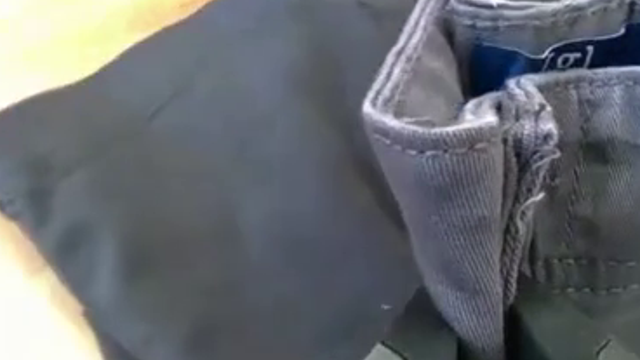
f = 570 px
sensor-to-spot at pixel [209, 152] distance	28 cm.
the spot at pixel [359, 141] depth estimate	29 cm.
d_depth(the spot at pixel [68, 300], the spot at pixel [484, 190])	17 cm.
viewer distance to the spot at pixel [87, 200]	25 cm.
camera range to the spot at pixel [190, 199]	27 cm.
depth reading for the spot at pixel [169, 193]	26 cm.
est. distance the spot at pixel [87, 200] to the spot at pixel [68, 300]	4 cm.
